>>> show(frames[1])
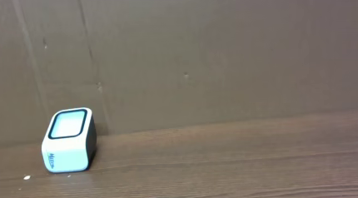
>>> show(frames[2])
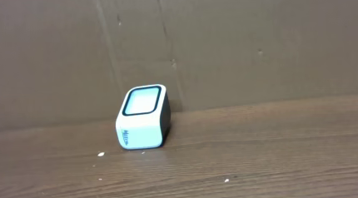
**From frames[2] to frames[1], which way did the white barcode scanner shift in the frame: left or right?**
left

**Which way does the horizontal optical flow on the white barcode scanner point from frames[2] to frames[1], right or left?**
left

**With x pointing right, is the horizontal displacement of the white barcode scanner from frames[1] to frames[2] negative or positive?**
positive

